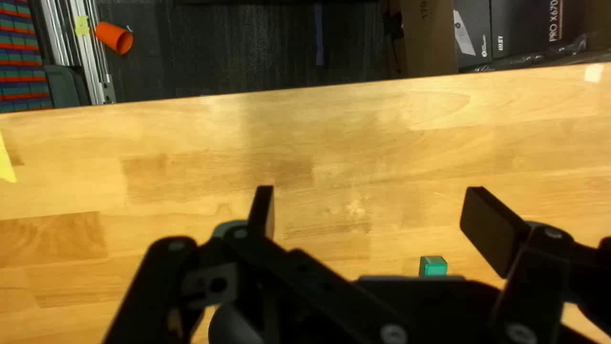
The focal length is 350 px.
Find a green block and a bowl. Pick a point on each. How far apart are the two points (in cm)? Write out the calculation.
Green block: at (433, 266), depth ≈ 53.3 cm
Bowl: at (233, 329), depth ≈ 53.7 cm
Offset across the image ≈ 32.0 cm
Depth offset = 53.7 − 53.3 = 0.4 cm
Straight-line distance = √(offset across the image² + depth offset²) = √(32.0² + 0.4²) = 32.0 cm
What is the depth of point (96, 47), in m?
1.409
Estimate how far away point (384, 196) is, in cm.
51.6
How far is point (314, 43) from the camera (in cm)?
142.8
